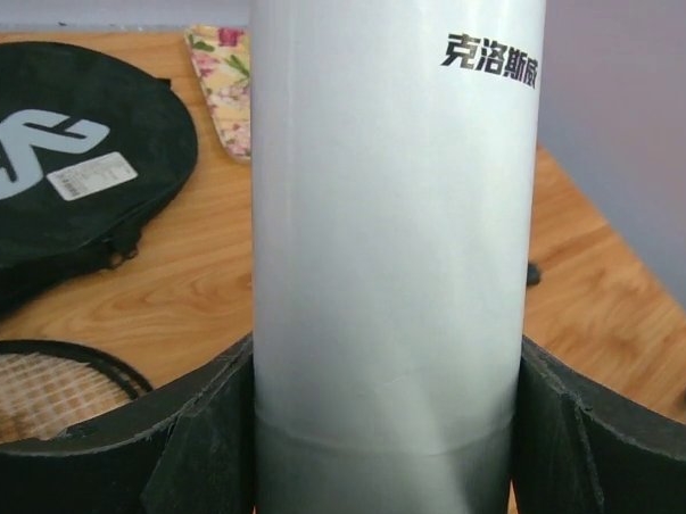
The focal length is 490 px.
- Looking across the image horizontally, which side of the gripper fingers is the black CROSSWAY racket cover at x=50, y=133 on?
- left
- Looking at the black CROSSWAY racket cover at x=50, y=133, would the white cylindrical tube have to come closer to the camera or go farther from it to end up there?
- farther
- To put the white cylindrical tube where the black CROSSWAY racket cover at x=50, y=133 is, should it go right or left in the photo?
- left
